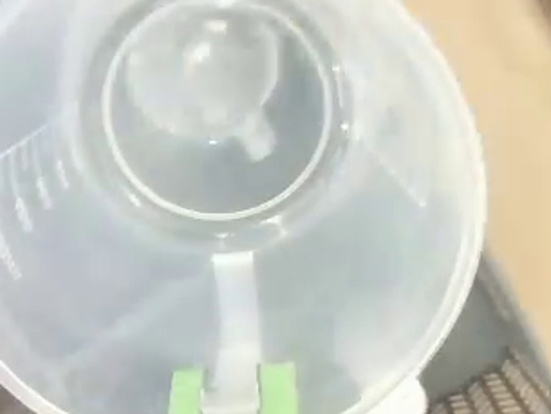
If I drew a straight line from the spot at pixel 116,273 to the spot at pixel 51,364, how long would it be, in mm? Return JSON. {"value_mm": 41}
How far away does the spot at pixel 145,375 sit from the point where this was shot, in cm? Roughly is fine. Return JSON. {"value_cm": 13}
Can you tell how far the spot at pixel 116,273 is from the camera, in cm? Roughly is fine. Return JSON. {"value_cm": 16}
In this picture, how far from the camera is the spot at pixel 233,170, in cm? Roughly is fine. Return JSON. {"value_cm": 19}
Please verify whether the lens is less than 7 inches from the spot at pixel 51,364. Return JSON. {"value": true}
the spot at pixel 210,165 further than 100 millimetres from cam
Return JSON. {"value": true}
